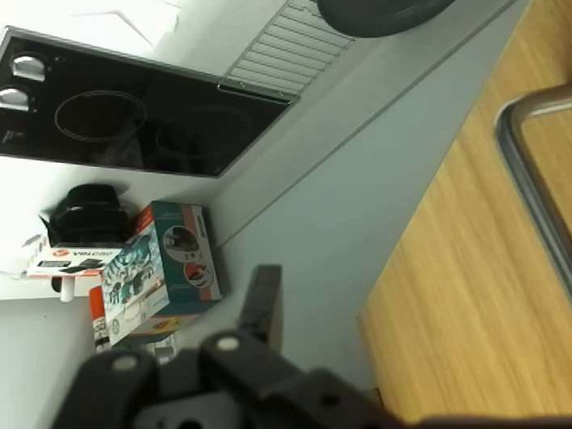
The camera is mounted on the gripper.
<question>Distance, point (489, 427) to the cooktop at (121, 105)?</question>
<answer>99.3 cm</answer>
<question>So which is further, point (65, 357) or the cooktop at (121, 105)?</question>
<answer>point (65, 357)</answer>
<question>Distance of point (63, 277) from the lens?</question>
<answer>145.4 cm</answer>
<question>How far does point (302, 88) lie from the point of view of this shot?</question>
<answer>110.1 cm</answer>
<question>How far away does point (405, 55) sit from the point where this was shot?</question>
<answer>99.8 cm</answer>
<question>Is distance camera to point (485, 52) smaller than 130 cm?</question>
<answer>yep</answer>
